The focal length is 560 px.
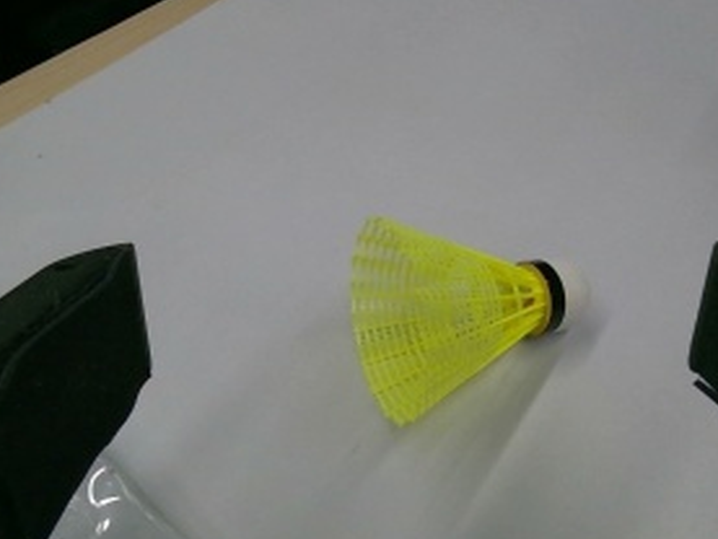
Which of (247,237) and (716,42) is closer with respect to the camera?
(247,237)

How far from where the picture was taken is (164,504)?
17.6 cm

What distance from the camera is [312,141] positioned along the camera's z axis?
0.295 meters

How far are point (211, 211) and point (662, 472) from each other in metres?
0.209

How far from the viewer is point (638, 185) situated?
248mm

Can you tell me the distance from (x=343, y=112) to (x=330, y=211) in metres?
0.079

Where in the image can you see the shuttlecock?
(444, 314)

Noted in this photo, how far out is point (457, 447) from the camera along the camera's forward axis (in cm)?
17.8

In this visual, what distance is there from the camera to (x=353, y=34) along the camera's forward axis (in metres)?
0.367

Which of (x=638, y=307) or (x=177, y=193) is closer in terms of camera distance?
(x=638, y=307)

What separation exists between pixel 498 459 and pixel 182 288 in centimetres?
14.1

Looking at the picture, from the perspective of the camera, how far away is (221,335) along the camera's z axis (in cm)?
21.7

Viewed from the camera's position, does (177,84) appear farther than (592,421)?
Yes

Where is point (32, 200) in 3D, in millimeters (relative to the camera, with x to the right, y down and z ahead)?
(-163, -34, 285)

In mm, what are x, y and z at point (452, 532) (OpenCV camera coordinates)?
(27, 76, 161)

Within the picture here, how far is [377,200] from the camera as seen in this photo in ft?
0.850

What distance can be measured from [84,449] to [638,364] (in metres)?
0.176

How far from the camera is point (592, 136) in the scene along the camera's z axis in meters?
0.275
